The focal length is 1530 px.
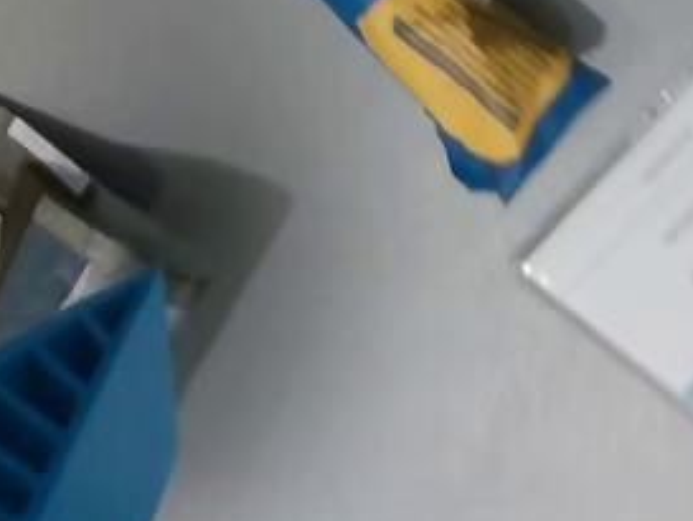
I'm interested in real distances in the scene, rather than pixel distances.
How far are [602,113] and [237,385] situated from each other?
0.123 metres

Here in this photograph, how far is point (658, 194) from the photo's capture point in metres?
0.386

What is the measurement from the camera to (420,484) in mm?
427

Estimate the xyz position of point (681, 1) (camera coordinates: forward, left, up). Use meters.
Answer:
(0.367, -0.081, 0.063)

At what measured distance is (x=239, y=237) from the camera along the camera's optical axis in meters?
0.401

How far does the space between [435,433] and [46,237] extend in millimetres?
116

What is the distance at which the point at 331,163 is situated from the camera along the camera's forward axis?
0.391m

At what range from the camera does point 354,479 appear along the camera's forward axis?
1.403 ft

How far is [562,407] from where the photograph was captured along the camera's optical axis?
0.413 m

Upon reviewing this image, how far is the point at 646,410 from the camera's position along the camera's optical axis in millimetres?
411

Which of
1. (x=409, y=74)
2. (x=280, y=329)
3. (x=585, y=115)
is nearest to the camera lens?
(x=409, y=74)

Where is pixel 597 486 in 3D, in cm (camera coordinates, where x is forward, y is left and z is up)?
(42.2, -7.0, -6.3)

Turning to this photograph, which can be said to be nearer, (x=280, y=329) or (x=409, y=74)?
(x=409, y=74)

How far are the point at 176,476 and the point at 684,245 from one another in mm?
154

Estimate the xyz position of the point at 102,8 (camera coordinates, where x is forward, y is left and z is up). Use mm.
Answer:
(381, 59, 61)

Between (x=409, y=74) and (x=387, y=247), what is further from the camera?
(x=387, y=247)

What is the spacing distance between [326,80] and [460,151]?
4.3 cm

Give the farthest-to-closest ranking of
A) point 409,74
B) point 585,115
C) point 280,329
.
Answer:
point 280,329
point 585,115
point 409,74

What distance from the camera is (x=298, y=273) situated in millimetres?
404

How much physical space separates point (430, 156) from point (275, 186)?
0.041m

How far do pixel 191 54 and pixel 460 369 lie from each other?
0.109m

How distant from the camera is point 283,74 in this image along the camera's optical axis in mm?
383
